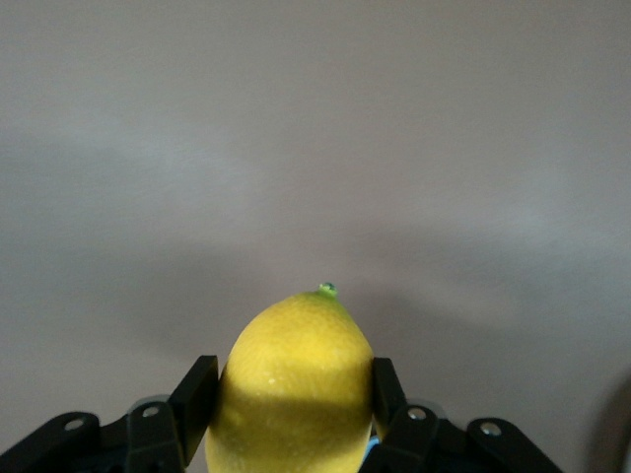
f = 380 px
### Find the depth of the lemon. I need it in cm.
12.4cm.

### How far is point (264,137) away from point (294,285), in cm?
10.9cm.

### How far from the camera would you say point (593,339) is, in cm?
28.2cm.

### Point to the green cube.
Not found.

